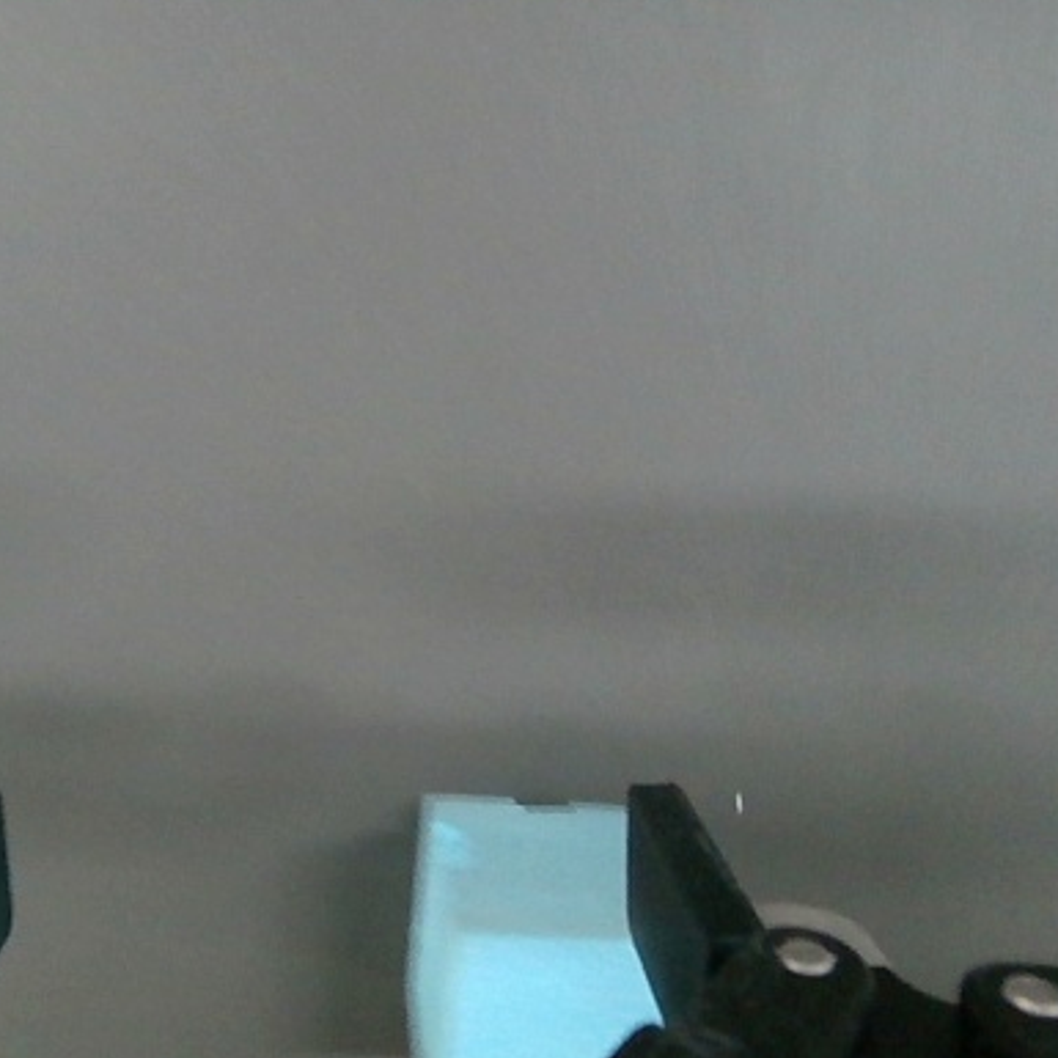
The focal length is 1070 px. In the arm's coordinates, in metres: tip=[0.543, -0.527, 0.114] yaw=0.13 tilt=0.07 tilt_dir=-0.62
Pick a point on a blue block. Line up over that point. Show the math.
Blue block: at (526, 927)
Where the gripper would land: (324, 645)
Offset right in the picture ~ 0.045 m
Offset up in the picture ~ -0.058 m
Picture right, in the arm's axes = (cos(yaw), sin(yaw)) = (cos(0.13), sin(0.13)) = (0.992, 0.130)
Picture up, in the arm's axes = (-sin(yaw), cos(yaw)) = (-0.130, 0.992)
Move = offset right * picture right + offset up * picture up = 0.045 * (0.992, 0.130) + (-0.058) * (-0.130, 0.992) = (0.052, -0.052) m
Target = tip + move = (0.543, -0.527) + (0.052, -0.052) = (0.595, -0.579) m
Distance to move = sqrt(0.052**2 + (-0.052)**2) = 0.074 m
Lined up before moving (within 0.02 m)? 0.074 >= 0.02, so no
